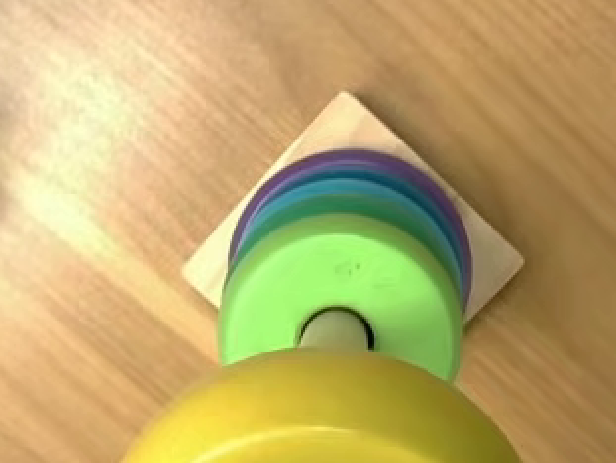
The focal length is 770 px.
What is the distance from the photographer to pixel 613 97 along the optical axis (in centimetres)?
26.6

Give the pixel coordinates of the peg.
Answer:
(337,333)

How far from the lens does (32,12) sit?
277mm

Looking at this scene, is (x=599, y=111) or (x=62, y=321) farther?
(x=62, y=321)

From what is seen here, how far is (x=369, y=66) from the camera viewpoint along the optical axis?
10.66 inches

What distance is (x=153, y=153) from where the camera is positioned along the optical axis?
28.0cm

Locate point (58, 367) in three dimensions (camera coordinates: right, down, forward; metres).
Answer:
(-0.095, 0.052, 0.292)

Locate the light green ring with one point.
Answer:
[353, 266]

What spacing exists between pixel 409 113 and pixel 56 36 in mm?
127

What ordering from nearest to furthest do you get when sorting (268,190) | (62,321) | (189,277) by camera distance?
(268,190), (189,277), (62,321)

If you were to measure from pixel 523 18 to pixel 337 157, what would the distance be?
3.35 inches

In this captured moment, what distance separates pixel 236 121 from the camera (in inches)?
10.89

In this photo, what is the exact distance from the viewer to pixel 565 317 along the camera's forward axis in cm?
27.6

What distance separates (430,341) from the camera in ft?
0.528

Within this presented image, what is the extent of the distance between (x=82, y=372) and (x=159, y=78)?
11.4cm

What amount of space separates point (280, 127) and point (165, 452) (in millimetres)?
210

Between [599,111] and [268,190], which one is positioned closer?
[268,190]

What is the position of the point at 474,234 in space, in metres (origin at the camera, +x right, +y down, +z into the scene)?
(0.055, 0.001, 0.254)

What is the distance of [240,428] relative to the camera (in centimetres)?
7.2
